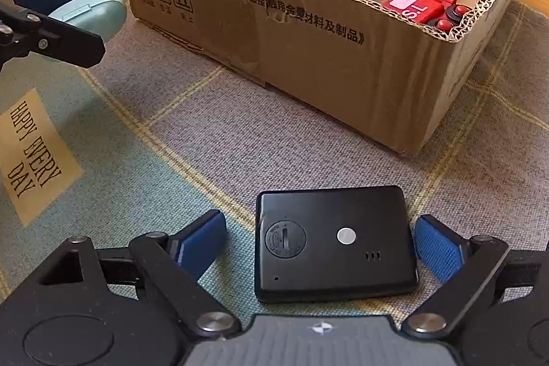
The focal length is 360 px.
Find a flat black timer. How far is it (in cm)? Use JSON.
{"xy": [337, 243], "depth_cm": 13.6}
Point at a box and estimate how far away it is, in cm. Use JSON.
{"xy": [334, 45], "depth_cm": 15.4}
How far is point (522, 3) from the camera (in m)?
0.299
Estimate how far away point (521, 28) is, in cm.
27.1
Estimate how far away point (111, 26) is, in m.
0.165
